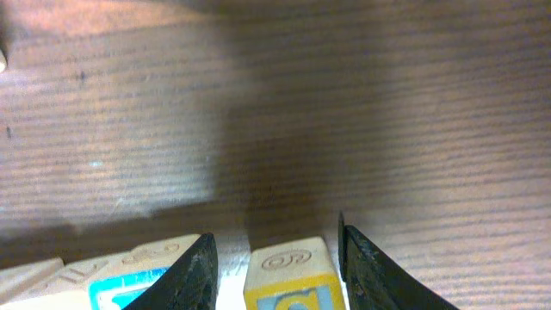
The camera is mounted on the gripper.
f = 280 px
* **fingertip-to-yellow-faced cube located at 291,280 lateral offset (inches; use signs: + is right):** 0.2
